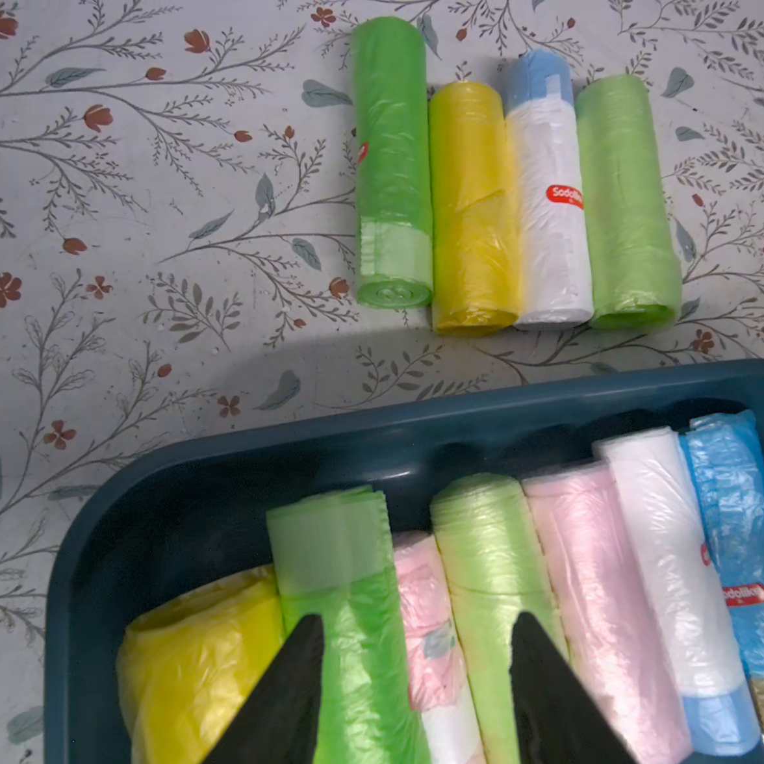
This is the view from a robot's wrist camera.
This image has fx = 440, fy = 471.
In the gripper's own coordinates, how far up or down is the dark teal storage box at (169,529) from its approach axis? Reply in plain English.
Go 6.3 cm down.
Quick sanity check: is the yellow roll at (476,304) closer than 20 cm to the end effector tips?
yes
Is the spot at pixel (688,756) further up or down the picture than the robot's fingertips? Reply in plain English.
In the picture, the spot at pixel (688,756) appears further down.
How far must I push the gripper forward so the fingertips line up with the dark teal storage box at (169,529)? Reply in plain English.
9.6 cm or so.
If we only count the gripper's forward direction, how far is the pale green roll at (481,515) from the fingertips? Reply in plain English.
Approx. 8.8 cm.
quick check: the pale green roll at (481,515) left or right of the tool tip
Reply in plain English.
Looks like right.
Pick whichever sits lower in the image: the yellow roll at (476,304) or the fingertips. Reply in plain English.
In the image, the fingertips appear lower than the yellow roll at (476,304).
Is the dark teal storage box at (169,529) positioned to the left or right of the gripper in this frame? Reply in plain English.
Hmm, left.
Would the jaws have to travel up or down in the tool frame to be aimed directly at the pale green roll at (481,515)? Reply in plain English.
Move the gripper down.
